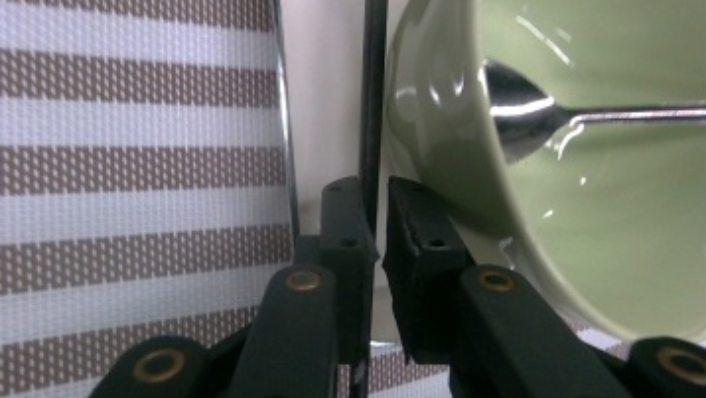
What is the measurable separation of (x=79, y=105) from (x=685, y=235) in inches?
6.82

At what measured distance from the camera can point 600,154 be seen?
16.0cm

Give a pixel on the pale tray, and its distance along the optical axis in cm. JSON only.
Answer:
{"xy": [328, 69], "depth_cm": 13.1}

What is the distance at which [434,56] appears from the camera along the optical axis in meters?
0.084

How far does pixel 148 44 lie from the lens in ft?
0.353

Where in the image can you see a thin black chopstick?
[373, 69]

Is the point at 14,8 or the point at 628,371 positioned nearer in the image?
the point at 628,371

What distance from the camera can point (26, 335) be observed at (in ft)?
0.313

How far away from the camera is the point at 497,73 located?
0.129 m

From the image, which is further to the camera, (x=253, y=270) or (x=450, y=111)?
(x=253, y=270)

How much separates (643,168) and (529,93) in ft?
0.189

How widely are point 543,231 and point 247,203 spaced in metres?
0.101

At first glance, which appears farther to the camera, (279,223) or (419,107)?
(279,223)

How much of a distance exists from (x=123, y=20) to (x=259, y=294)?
0.081m

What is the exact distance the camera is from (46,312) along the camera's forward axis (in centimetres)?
9.7

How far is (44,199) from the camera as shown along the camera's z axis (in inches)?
3.81

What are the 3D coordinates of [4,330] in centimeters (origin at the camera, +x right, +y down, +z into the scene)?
(-7.9, 3.0, 9.3)

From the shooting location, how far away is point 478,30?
7.2 centimetres

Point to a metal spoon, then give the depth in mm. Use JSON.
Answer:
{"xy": [545, 115], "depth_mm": 128}

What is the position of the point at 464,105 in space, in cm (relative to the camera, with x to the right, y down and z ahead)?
(2.0, -1.7, 7.6)

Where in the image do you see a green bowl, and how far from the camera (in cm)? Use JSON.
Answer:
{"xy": [624, 148], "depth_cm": 15.7}
